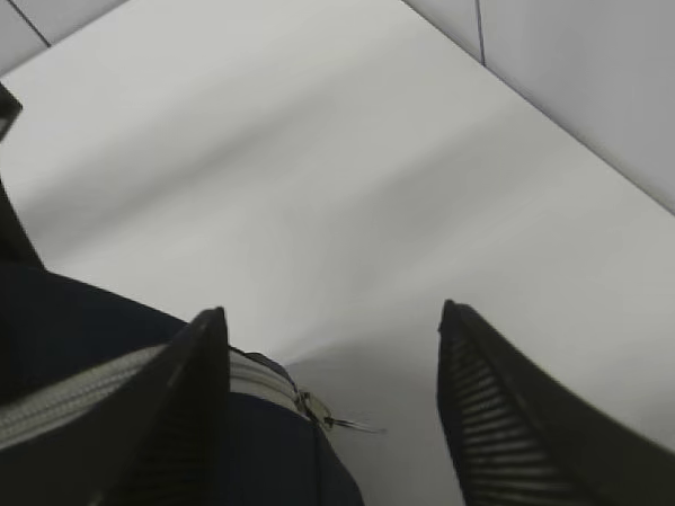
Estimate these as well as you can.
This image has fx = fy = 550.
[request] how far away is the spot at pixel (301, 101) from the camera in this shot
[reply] 46.3 cm
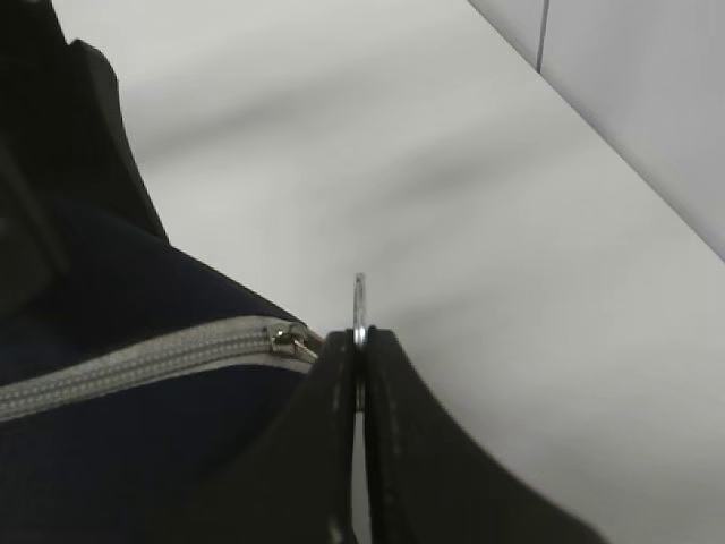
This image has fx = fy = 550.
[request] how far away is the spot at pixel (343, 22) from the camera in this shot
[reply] 49.9 cm
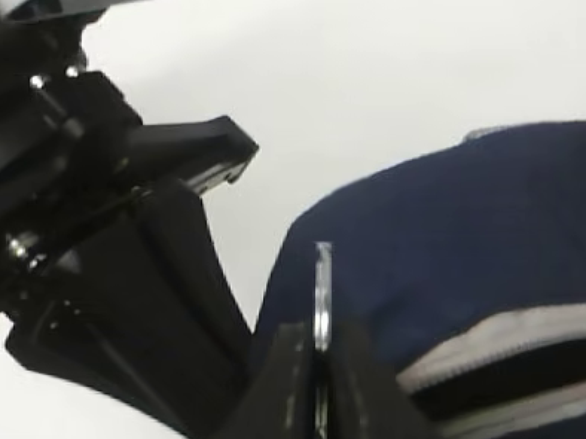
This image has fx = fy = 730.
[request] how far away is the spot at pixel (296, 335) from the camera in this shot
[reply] 10.9 cm
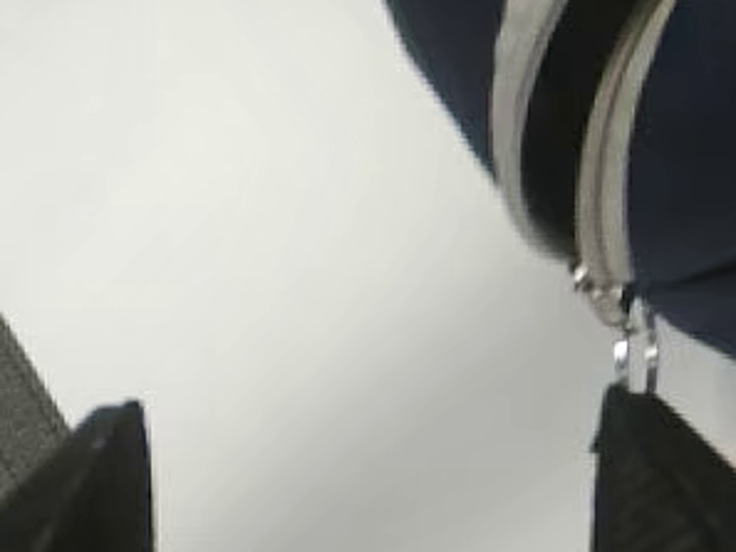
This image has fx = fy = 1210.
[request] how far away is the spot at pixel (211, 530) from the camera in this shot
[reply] 35.1 cm
